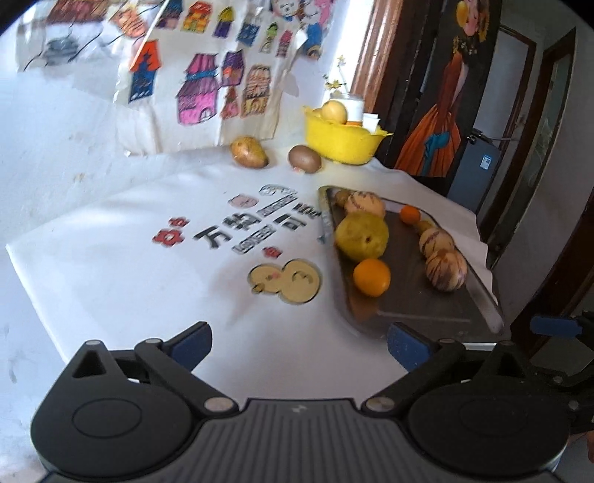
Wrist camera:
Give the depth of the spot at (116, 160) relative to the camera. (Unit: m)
Approx. 0.274 meters
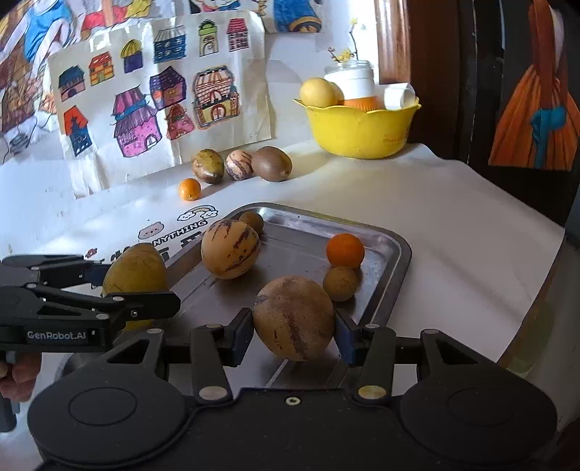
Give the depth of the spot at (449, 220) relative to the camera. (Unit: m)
Approx. 0.280 meters
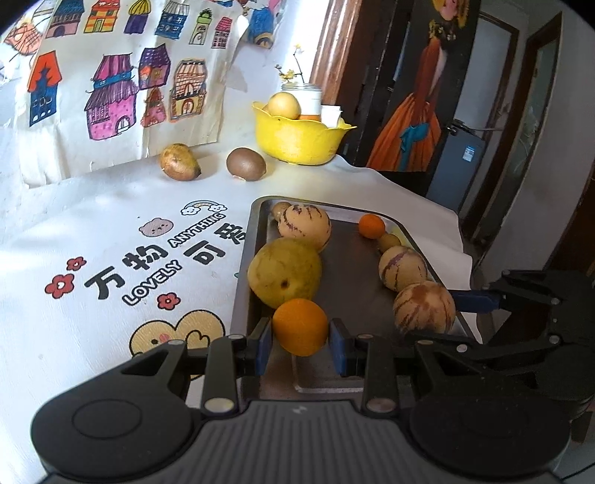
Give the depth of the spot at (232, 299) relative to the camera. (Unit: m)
Approx. 0.212 meters
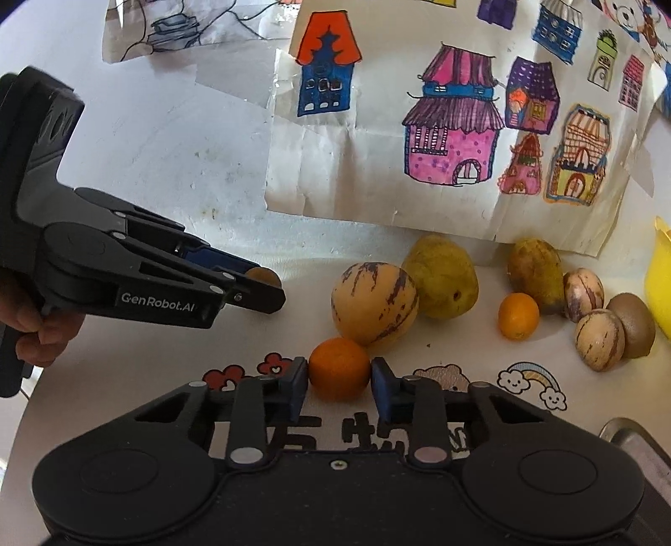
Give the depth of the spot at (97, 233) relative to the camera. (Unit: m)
Approx. 0.108 meters
